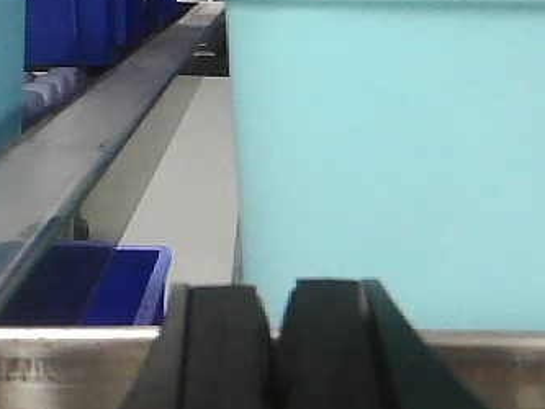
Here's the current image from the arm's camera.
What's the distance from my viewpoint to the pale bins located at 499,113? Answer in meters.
0.207 meters
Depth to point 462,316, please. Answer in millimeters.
230 millimeters
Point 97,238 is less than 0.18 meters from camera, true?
No
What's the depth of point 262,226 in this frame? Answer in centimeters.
22.9 centimeters
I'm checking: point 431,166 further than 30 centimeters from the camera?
No
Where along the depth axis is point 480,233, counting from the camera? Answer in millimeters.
223 millimeters
